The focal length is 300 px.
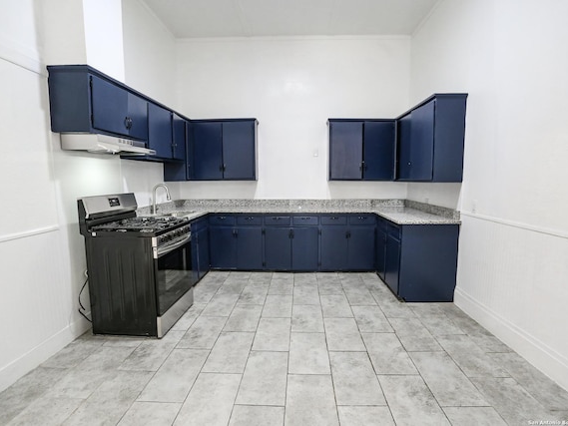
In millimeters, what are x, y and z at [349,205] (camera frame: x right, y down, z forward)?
(1092, -131, 4874)

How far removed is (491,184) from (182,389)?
10.2 ft

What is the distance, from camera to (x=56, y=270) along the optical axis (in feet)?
8.38

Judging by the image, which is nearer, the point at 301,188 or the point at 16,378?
the point at 16,378

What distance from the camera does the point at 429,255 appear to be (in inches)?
132

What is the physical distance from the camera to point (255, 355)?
2.43 metres

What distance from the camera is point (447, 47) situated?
352 cm

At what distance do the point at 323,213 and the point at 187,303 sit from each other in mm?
2192

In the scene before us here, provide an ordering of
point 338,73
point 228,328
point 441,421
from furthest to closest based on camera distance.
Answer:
point 338,73
point 228,328
point 441,421

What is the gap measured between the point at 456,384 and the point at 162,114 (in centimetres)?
401

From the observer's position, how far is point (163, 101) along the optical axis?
4443 mm

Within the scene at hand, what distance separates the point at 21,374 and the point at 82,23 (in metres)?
2.70

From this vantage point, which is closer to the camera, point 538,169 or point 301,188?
point 538,169

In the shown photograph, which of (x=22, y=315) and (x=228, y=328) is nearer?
(x=22, y=315)

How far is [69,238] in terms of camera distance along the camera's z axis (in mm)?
2683

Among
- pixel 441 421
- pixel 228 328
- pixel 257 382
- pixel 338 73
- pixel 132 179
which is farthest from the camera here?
pixel 338 73

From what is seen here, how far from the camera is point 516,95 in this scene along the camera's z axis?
2408 millimetres

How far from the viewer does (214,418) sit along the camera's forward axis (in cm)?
180

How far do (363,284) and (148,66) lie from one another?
13.5 ft

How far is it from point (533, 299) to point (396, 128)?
9.46 ft

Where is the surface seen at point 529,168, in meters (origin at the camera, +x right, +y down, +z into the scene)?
(1.93, -0.35, 2.27)

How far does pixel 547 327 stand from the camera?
6.95 feet

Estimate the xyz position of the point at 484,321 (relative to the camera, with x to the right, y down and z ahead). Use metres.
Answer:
(1.94, 1.05, 2.81)
